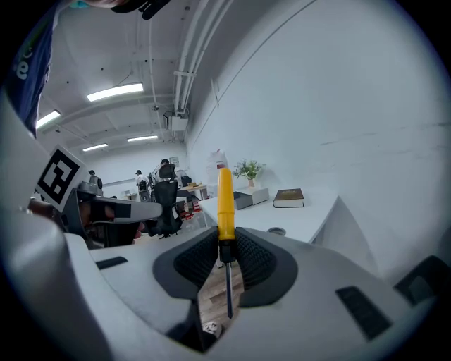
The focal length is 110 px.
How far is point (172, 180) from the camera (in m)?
1.379
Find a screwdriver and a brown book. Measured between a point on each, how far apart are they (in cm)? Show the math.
Screwdriver: pixel (226, 211), depth ≈ 11.8 cm
Brown book: pixel (287, 198), depth ≈ 54.4 cm
Difference across the image ≈ 34.2 cm
Depth difference = 54.4 - 11.8 = 42.6 cm
Distance = √(difference across the image² + depth difference²) = √(34.2² + 42.6²) = 54.6 cm
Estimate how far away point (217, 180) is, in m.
1.690
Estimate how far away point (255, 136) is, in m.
1.020
